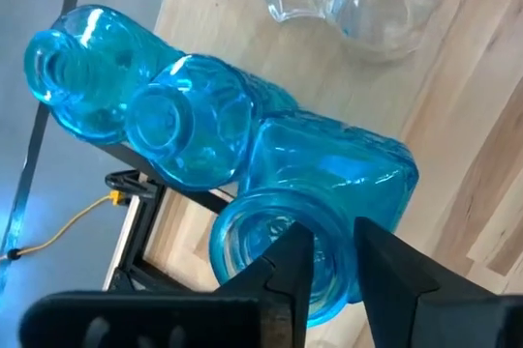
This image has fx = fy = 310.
side shift to align with the blue vase at (97, 56): Left 4.4 in
the blue vase at (97, 56) up/down offset (gripper frame): Up 2.3 in
measured depth of the blue vase at (97, 56): 5.8 in
